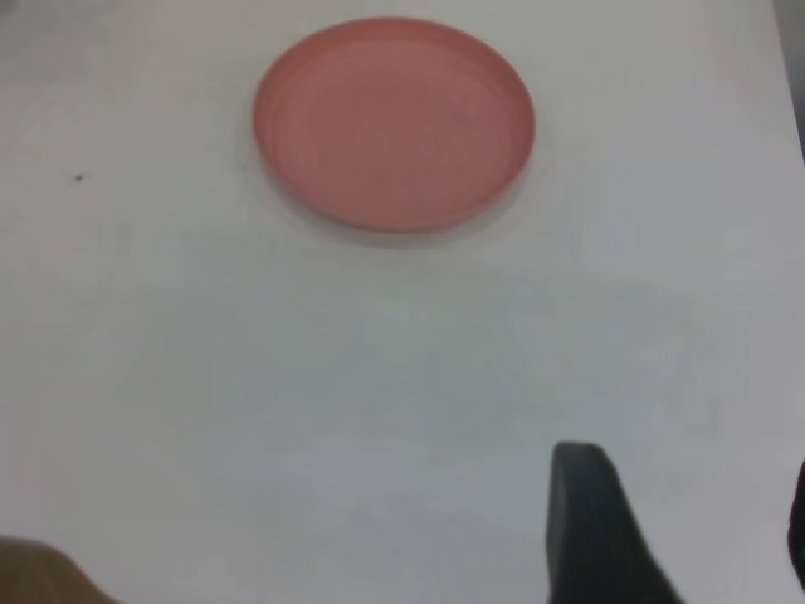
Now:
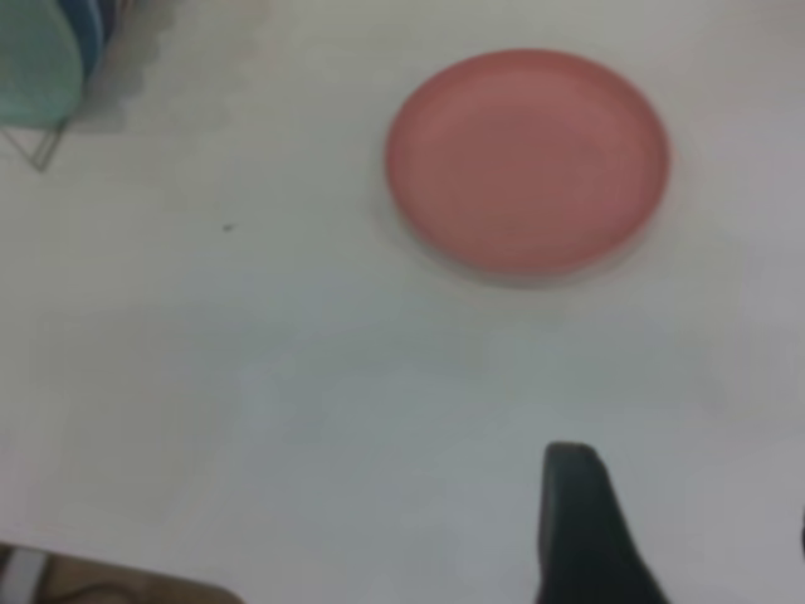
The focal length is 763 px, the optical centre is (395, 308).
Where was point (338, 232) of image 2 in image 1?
[203, 186]
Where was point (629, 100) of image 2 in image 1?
[496, 69]
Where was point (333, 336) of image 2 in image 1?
[195, 289]
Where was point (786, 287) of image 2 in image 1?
[639, 246]
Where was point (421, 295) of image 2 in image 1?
[290, 249]
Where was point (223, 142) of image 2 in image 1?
[79, 93]
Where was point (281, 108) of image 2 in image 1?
[144, 62]
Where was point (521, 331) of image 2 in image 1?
[390, 285]
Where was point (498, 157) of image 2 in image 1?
[370, 118]
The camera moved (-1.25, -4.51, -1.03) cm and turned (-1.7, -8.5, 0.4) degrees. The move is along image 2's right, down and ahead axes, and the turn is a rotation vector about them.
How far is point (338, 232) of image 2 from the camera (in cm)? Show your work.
In image 1: (203, 186)
Lens distortion: small
With the camera's turn undone = (203, 186) rotated by (1.7, 8.5, -0.4) degrees = (318, 167)
Shift in y = 167 - 232 = -65 px
Pixels from centre = 167 - 308 = -141 px
Depth = (focal length * move down - pixels from centre * move ahead) / shift = (763 * (-4.51) - (-141) * (-1.03)) / (-65) = (-3441.13 - 145.23) / (-65) = -3586.36 / (-65) = 55.2 cm
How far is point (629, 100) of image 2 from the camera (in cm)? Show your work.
In image 1: (496, 69)
Lens distortion: small
With the camera's turn undone = (496, 69) rotated by (1.7, 8.5, -0.4) degrees = (614, 35)
Shift in y = 35 - 100 = -65 px
Pixels from centre = 35 - 308 = -273 px
Depth = (focal length * move down - pixels from centre * move ahead) / shift = (763 * (-4.51) - (-273) * (-1.03)) / (-65) = (-3441.13 - 281.19) / (-65) = -3722.32 / (-65) = 57.3 cm
